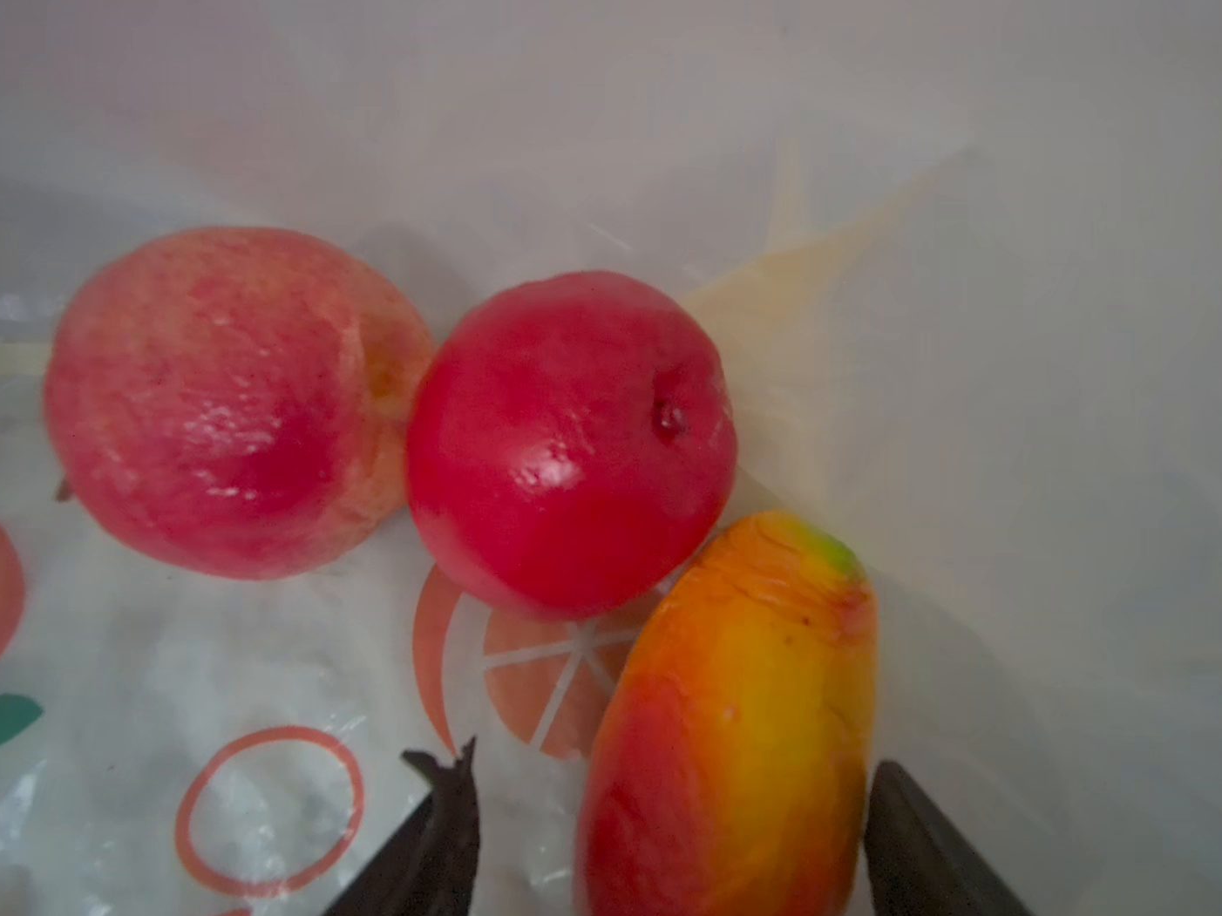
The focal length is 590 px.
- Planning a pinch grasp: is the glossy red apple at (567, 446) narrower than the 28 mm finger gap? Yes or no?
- no
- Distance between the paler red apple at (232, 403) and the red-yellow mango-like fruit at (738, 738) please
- 93 mm
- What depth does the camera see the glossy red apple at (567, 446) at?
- 95 mm
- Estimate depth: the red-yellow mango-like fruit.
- 86 mm
